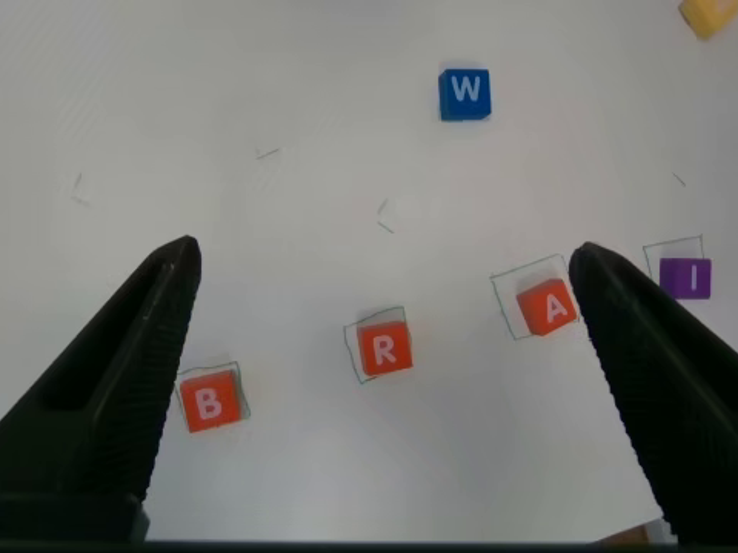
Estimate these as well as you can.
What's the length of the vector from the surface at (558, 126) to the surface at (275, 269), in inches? Approximately 8.7 in.
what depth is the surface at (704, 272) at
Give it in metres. I'd estimate 0.365 m.
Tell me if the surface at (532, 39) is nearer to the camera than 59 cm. yes
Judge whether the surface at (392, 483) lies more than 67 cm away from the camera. no
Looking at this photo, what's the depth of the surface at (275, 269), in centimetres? I'd say 30.8 cm.
